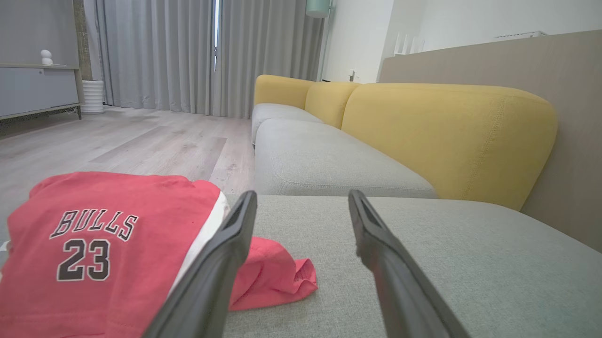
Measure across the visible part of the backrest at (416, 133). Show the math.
Physical size ≈ 111.9 cm
Edges: (342, 122), (548, 154)
Size in pixels = √((548 - 342)² + (154 - 122)²) = 208 px
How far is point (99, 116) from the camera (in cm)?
247.5
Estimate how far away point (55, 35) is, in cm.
213.2
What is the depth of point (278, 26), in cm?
318.9
